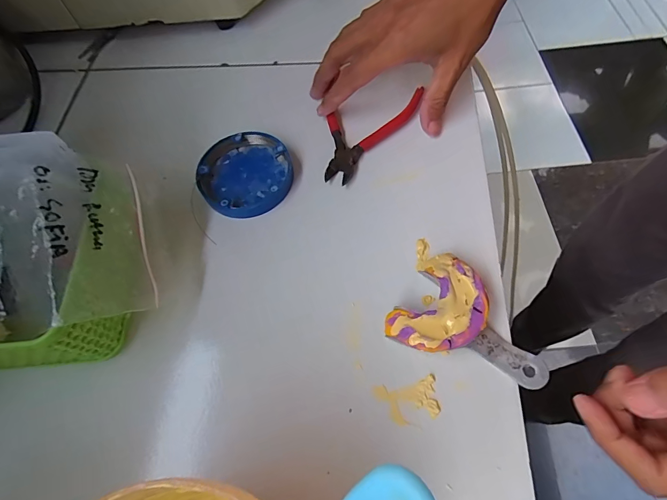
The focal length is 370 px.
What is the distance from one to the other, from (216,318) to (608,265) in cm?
63.0

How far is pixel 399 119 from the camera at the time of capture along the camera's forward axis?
319mm

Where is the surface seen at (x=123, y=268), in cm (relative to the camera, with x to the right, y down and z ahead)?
(-13.4, 1.2, 23.4)

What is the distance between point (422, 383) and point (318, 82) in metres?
0.263

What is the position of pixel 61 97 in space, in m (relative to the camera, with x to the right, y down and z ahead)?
(-0.312, -0.175, 0.422)

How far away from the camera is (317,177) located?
0.305 meters

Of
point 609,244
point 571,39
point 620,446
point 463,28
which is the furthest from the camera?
point 571,39

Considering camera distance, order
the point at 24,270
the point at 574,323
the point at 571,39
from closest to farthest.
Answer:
the point at 24,270 < the point at 574,323 < the point at 571,39

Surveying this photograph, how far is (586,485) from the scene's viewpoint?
87.2 cm

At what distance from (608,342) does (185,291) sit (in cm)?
116.1

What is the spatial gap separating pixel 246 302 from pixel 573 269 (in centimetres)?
63.8

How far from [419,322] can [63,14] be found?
0.483 meters

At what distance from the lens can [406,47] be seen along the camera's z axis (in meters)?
0.271

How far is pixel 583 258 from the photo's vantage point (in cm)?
65.1

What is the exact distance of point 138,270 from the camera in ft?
0.791

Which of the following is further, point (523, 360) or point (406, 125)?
point (406, 125)

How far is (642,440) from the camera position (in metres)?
0.194

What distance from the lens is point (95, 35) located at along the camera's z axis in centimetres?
41.2

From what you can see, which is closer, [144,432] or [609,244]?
[144,432]

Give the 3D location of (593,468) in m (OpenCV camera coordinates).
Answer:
(0.625, 0.526, 0.885)

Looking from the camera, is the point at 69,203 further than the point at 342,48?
No

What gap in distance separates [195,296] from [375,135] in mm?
196

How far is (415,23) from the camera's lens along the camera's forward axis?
0.263m
